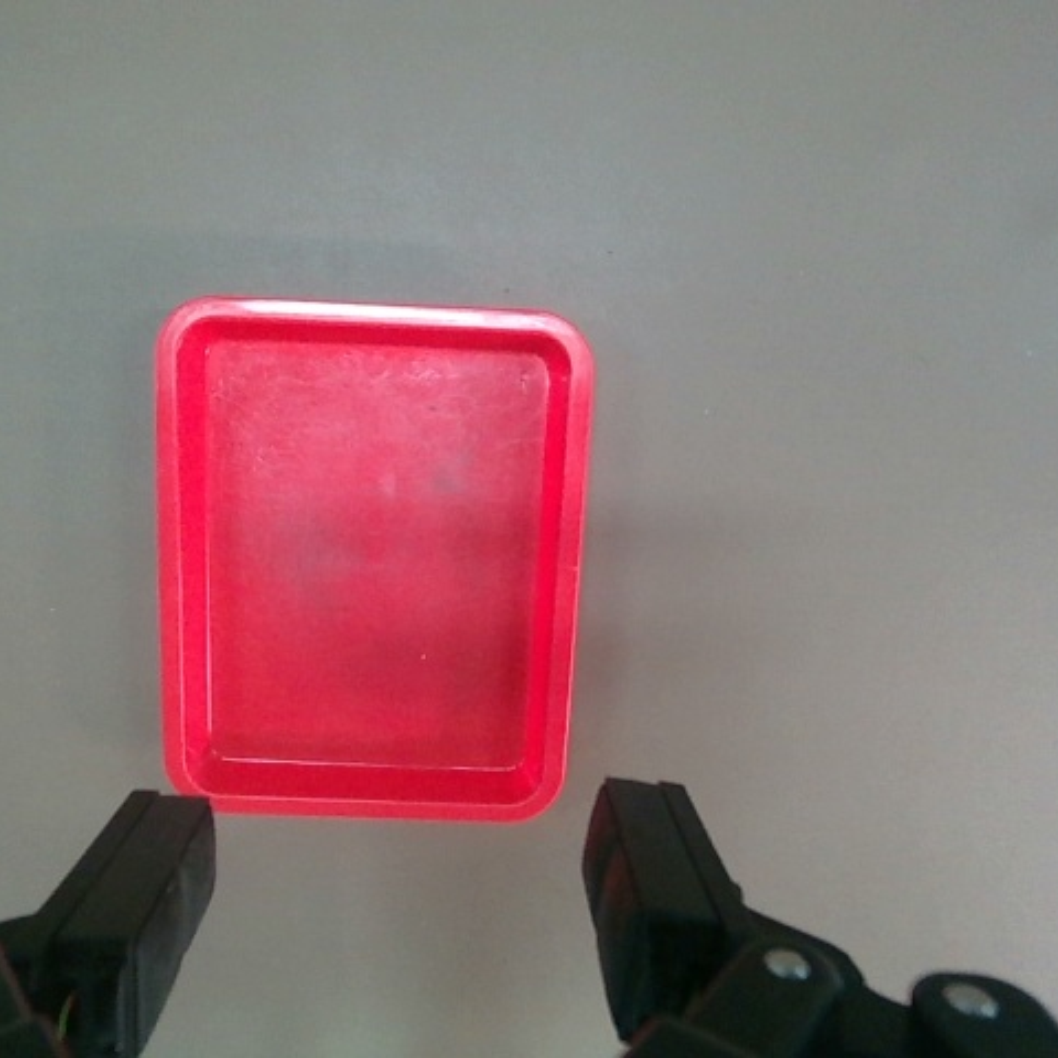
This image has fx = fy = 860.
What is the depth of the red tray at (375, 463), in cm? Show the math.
Actual size ~ 33.0 cm
Edges: (355, 813), (377, 307)
Apparent size = sqrt((377 - 355)**2 + (813 - 307)**2) = 506 px
Distance = focal length * actual size / apparent size = 860 * 33.0 / 506 = 56.1 cm
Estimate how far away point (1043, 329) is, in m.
0.54
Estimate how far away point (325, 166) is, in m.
0.52
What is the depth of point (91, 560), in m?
0.56
